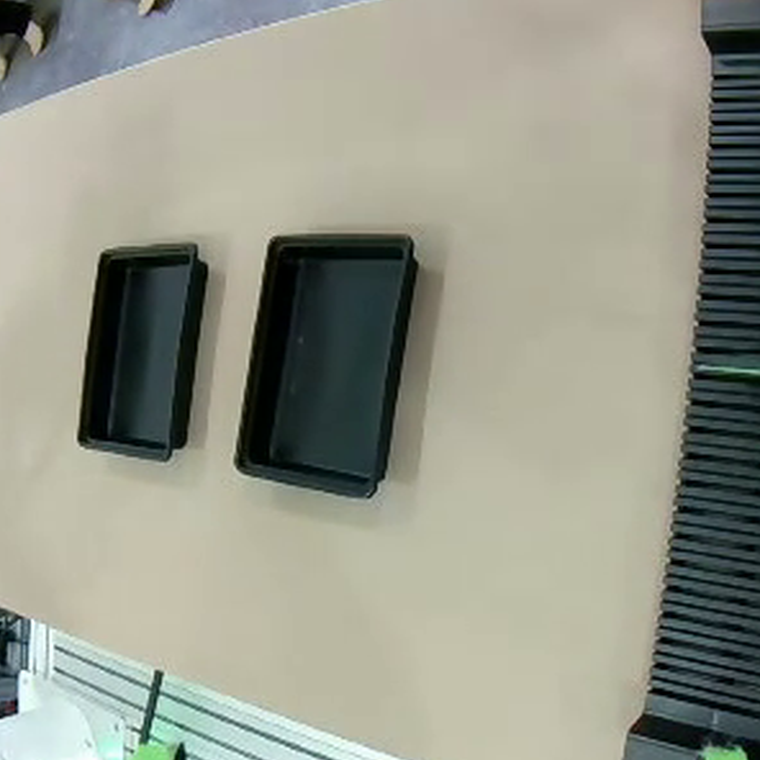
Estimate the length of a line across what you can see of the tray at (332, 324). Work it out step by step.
True span ≈ 18.9 cm
Edges: (307, 487), (344, 238)
Span in the image = √((344 − 307)² + (487 − 238)²) = 252 px
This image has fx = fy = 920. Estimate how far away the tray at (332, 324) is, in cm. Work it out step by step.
Distance from the camera = focal length × true span / span in the image = 920 × 18.9 / 252 = 69.0 cm
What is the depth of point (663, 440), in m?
0.557
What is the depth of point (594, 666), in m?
0.583
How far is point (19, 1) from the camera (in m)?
2.593
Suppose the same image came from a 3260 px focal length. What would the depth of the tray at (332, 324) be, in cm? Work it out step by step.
Distance from the camera = focal length × true span / span in the image = 3260 × 18.9 / 252 = 244.5 cm
